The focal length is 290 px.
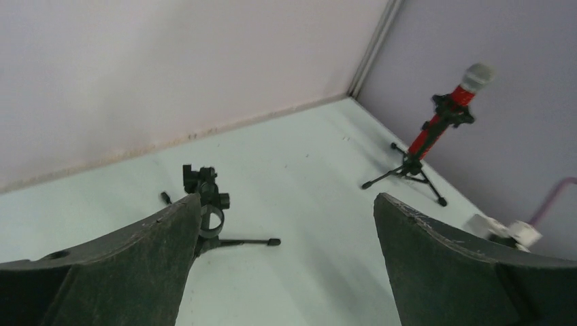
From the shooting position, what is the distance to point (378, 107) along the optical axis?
87.5cm

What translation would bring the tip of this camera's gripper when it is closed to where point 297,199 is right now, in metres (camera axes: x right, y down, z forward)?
(0.014, 0.051, 0.419)

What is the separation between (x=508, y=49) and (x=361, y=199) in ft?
1.42

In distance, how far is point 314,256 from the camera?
49.5 centimetres

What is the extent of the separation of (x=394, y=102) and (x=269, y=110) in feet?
1.20

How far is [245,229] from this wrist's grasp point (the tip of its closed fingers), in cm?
36.8

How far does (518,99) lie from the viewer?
60.9 centimetres

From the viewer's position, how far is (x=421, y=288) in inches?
3.76

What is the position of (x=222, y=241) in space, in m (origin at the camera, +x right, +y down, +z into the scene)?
(-0.105, 0.121, 0.450)

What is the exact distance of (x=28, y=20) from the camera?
1.110ft

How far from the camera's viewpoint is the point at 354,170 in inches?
26.15

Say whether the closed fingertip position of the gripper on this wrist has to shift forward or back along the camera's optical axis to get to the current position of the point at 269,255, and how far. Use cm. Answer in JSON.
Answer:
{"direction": "forward", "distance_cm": 32.7}

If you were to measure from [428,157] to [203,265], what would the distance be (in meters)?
0.65

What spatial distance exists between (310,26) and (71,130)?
0.49 m

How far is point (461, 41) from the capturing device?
2.147 feet

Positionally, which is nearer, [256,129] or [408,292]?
[408,292]

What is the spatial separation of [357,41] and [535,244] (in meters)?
0.65

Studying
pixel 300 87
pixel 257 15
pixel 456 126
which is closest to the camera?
pixel 257 15

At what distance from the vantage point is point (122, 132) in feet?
1.70

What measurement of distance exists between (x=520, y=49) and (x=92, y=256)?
0.76m

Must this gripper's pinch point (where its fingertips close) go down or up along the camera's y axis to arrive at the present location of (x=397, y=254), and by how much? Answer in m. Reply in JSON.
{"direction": "down", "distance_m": 0.018}

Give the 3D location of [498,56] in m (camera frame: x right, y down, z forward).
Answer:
(0.439, -0.226, 0.613)

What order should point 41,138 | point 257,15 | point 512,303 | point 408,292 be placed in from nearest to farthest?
1. point 512,303
2. point 408,292
3. point 41,138
4. point 257,15

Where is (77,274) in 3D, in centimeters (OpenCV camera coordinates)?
(-4.6, 2.4, 6.3)

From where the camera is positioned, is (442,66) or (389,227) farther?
(442,66)

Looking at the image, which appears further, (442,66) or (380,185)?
(442,66)

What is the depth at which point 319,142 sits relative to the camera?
0.70m
